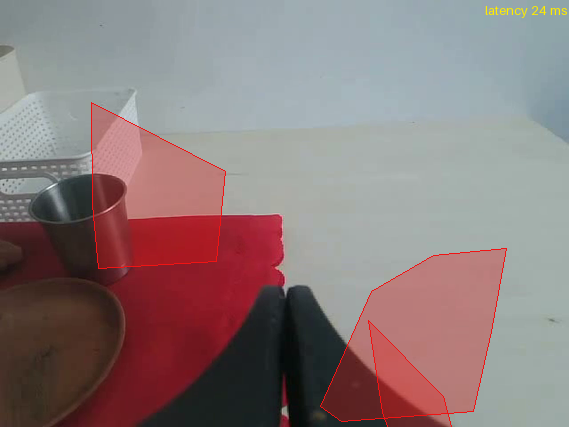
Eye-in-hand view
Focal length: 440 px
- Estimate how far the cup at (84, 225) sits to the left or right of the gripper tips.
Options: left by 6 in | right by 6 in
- left by 6 in
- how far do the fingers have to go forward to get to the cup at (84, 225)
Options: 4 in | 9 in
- 9 in
